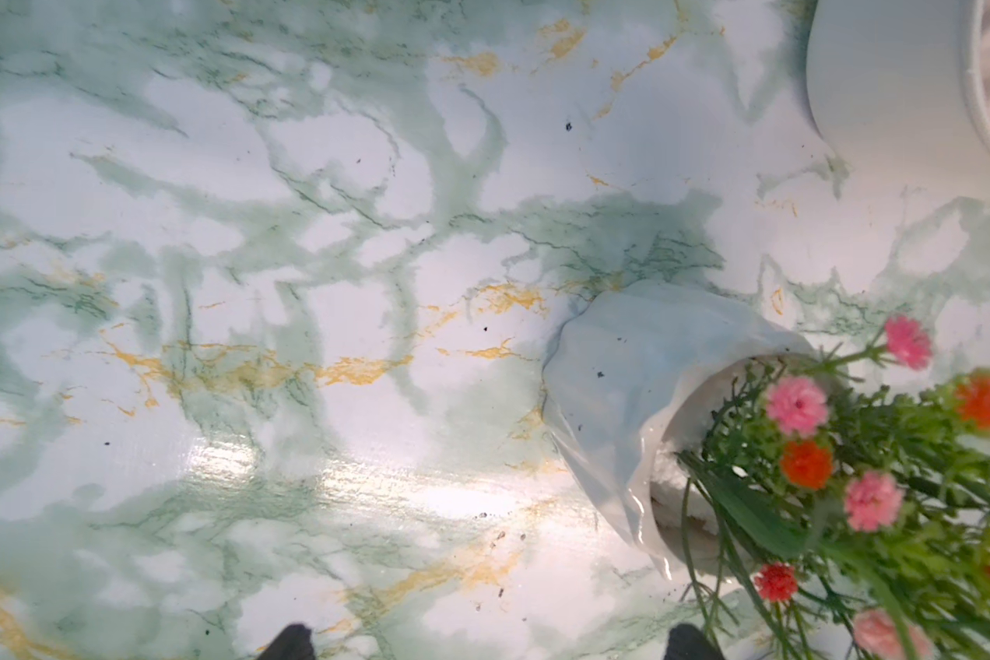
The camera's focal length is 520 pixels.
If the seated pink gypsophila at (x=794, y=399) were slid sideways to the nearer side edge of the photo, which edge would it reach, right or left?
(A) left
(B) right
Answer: (B)
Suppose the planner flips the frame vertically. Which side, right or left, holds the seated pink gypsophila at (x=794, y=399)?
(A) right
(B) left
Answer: (A)
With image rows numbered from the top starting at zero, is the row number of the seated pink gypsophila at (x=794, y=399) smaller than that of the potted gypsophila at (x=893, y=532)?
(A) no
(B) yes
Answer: (B)
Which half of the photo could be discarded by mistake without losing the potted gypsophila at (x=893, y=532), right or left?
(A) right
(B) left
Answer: (B)
